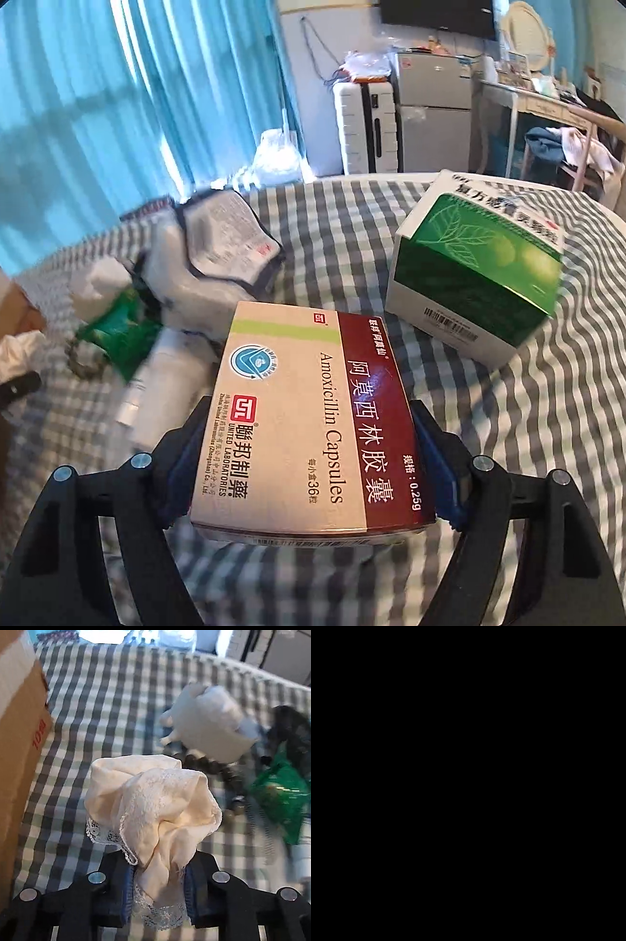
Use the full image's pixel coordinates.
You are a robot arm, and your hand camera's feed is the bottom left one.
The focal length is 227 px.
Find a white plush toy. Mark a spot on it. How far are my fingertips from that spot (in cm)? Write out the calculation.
Where the fingertips would meet: at (156, 836), depth: about 13.1 cm
White plush toy: at (210, 728), depth: about 16.6 cm
Forward = object depth - fingertip depth = 16.6 - 13.1 = 3.5 cm
Right of the fingertips: about 4.1 cm
Down from the fingertips: about -7.2 cm
Distance = sqrt(forward^2 + right^2 + down^2) = sqrt(3.5^2 + 4.1^2 + (-7.2)^2) = 9.0 cm
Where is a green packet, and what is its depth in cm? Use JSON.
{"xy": [280, 798], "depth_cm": 15.4}
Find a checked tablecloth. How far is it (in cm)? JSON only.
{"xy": [110, 710], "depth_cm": 22.2}
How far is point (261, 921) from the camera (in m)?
0.062
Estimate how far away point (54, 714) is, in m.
0.214
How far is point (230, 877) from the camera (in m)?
0.075
